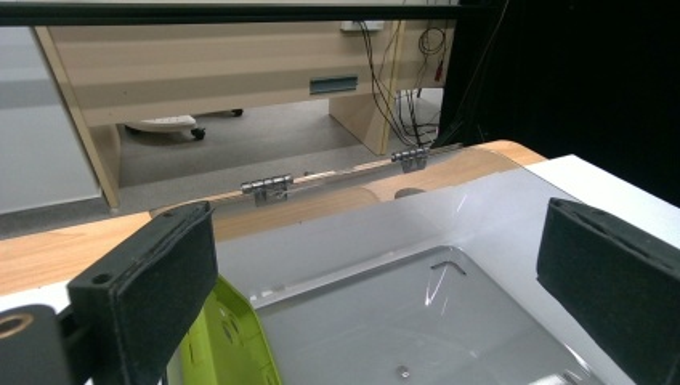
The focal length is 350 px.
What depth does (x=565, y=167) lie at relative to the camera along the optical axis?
1.467 feet

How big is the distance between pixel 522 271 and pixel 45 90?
4.230ft

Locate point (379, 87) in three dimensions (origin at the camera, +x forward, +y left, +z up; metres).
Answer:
(1.529, -0.175, 0.458)

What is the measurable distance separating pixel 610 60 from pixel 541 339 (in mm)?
1218

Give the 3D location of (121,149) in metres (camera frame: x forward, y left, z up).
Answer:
(1.670, 1.058, 0.201)

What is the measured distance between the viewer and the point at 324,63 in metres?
1.360

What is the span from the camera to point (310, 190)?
211mm

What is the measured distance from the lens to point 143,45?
3.525 feet

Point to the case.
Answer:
(228, 337)

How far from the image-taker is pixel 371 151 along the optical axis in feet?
5.848

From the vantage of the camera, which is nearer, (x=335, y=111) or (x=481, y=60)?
(x=481, y=60)

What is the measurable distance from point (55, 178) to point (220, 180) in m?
0.556

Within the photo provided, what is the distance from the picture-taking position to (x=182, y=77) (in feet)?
3.860

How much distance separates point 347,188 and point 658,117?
47.93 inches

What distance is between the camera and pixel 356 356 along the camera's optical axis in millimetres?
219

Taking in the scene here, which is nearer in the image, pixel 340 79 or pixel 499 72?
pixel 499 72

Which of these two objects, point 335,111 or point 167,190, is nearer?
point 167,190

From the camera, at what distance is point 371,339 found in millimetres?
229
